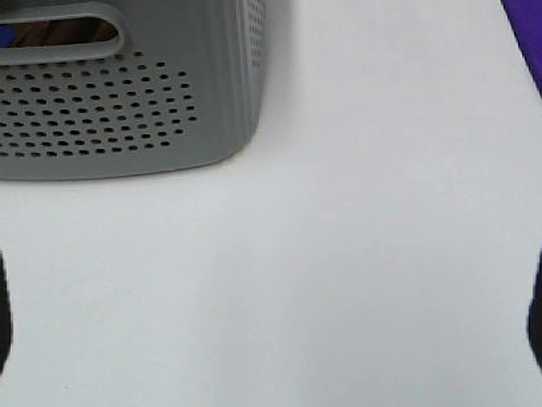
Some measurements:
sideways move needed to align with the basket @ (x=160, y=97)?
=> 0.061 m to the left.
